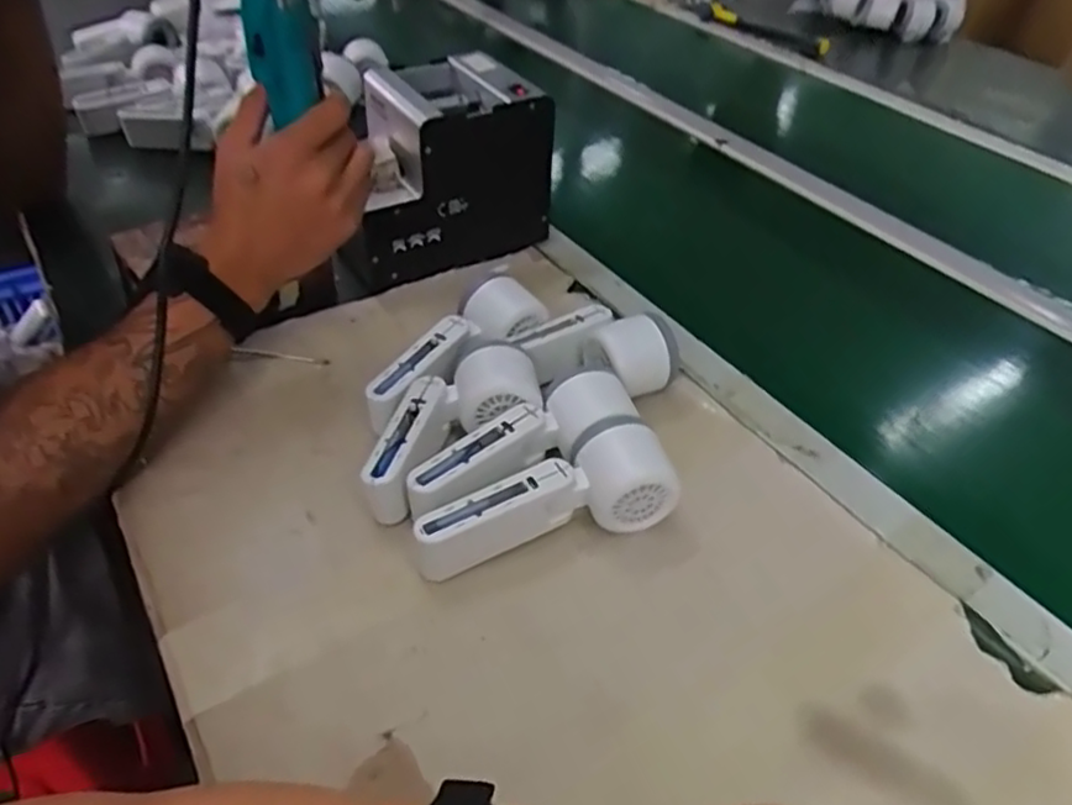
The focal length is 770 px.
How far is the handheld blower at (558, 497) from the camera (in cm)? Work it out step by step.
Edge pixels: (420, 572), (668, 458)
True span ≈ 17.2 cm
Span in pixels = √((668 − 420)² + (572 − 458)²) = 273 px
Depth = focal length × true span ÷ span in pixels = 770 × 17.2 ÷ 273 = 48.5 cm
